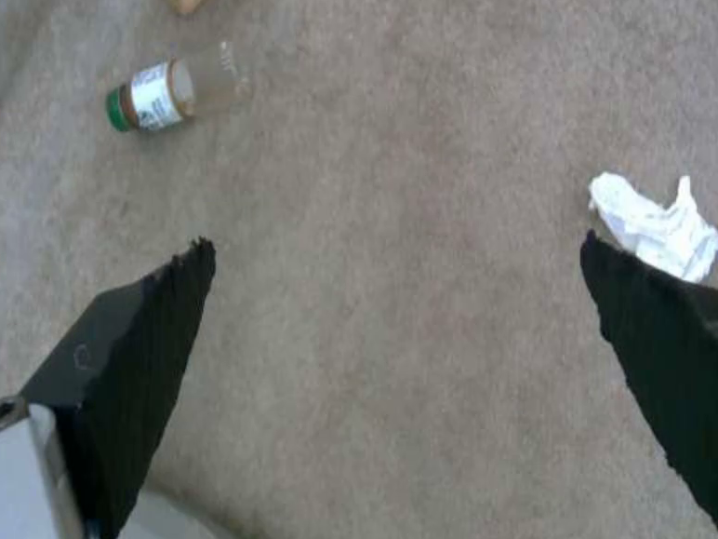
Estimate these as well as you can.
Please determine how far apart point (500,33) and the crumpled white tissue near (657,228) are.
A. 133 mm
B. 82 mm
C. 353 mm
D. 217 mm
D. 217 mm
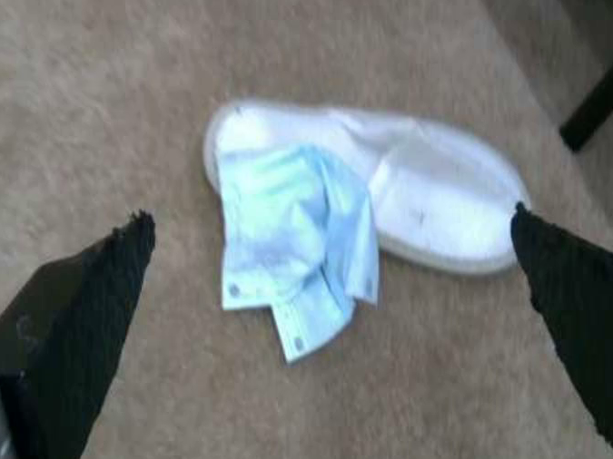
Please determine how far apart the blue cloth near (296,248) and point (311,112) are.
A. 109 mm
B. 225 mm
A. 109 mm
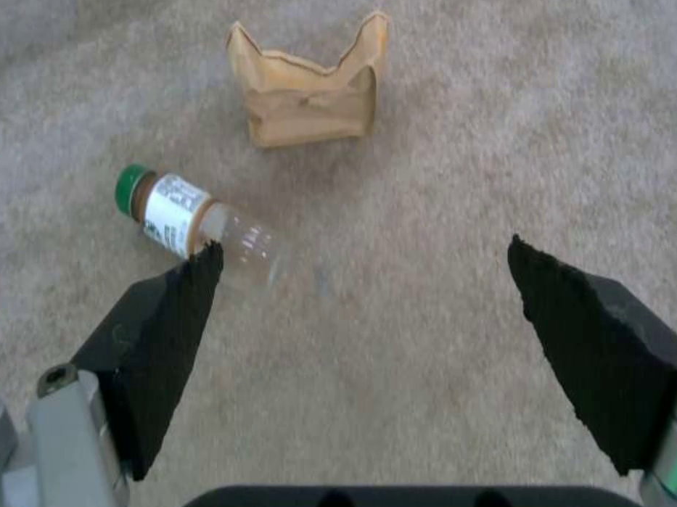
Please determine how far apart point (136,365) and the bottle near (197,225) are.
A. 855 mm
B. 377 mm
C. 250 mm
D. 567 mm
C. 250 mm
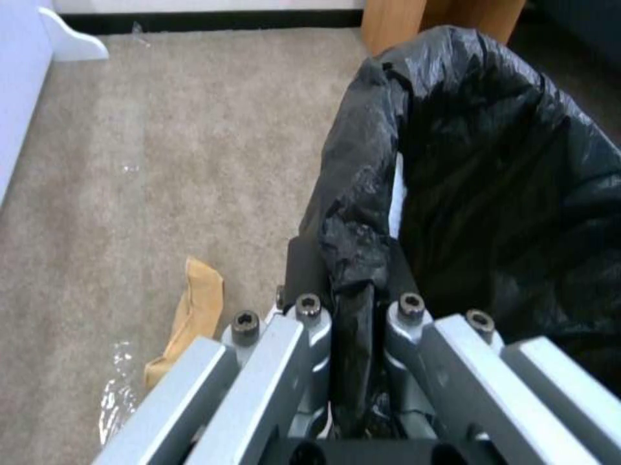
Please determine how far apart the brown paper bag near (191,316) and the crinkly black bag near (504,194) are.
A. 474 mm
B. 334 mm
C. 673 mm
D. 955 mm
A. 474 mm
